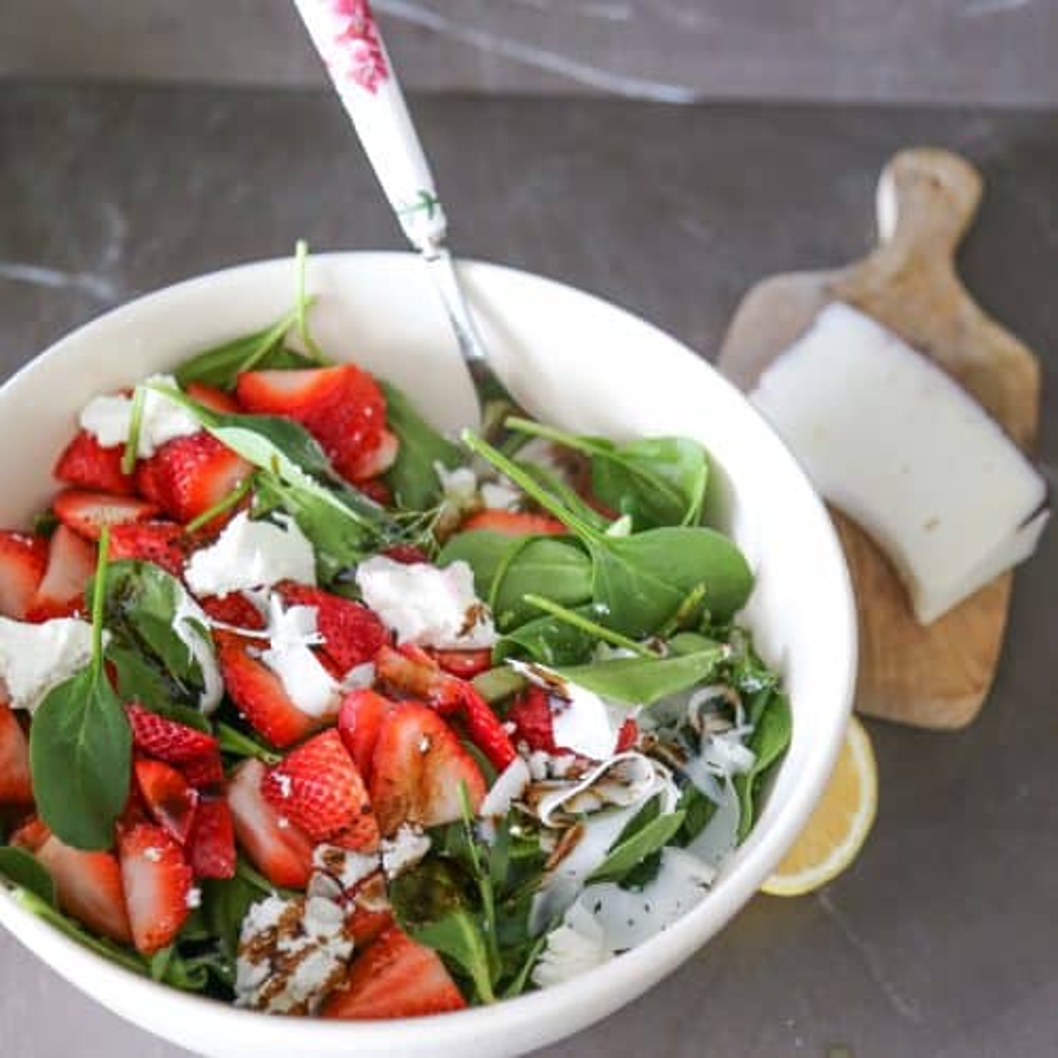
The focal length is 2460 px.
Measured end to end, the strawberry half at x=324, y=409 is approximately 4.2 centimetres.
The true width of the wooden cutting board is 10.1 centimetres.
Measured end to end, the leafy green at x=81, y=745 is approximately 7.7 centimetres.
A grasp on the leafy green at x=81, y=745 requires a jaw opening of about 2.4 centimetres.
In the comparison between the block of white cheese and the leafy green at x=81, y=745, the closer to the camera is the leafy green.
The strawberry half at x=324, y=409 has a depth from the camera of 66.8 centimetres.
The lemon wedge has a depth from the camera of 69.1 centimetres.
